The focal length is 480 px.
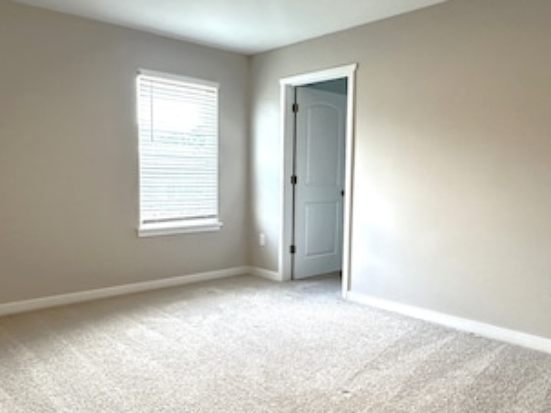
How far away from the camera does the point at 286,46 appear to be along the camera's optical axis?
4760mm

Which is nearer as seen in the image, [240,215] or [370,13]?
[370,13]

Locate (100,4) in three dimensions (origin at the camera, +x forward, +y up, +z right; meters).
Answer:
(3.66, 1.52, -1.32)

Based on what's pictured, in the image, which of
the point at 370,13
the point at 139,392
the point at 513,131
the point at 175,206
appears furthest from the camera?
the point at 175,206

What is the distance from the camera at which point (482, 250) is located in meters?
3.37

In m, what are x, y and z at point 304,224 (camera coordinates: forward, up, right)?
(5.14, -0.20, 0.31)

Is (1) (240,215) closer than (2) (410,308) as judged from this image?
No

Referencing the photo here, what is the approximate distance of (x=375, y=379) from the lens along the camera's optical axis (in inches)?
104

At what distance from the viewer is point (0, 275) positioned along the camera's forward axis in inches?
145

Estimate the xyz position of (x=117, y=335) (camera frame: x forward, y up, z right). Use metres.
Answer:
(3.28, -0.89, -1.09)

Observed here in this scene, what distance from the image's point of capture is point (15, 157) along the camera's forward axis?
3.70 m

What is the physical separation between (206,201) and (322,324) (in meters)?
1.95

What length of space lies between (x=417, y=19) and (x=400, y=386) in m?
2.68

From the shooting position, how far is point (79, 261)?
13.4 ft

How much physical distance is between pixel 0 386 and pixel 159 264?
7.06ft

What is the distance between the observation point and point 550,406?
2.35 metres

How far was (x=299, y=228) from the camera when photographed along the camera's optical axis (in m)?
5.10

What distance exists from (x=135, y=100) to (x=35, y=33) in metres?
0.91

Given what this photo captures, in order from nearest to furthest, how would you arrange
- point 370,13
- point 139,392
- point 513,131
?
point 139,392
point 513,131
point 370,13

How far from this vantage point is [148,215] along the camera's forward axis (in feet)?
14.8

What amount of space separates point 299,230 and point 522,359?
2.61 meters

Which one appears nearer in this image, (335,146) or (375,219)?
(375,219)

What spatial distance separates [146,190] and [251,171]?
48.1 inches
